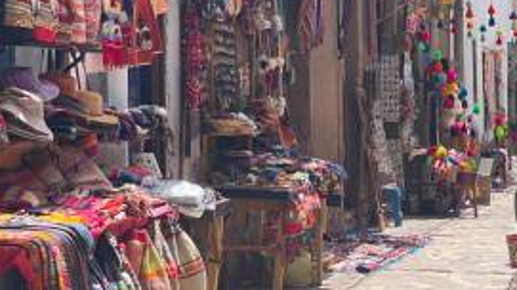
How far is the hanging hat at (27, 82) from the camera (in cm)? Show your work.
Opposite edges: (1, 73), (59, 91)
Actual size ≈ 31.9 cm
Apparent size = √((59 − 1)² + (91 − 73)²) = 61 px
Focal length ≈ 1540 px
Distance = focal length × actual size ÷ apparent size = 1540 × 31.9 ÷ 61 = 805.3 cm
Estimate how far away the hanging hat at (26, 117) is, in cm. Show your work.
Opposite edges: (26, 90), (26, 138)
Actual size ≈ 24.5 cm
Apparent size = 138 − 90 = 48 px
Distance = focal length × actual size ÷ apparent size = 1540 × 24.5 ÷ 48 = 786.0 cm
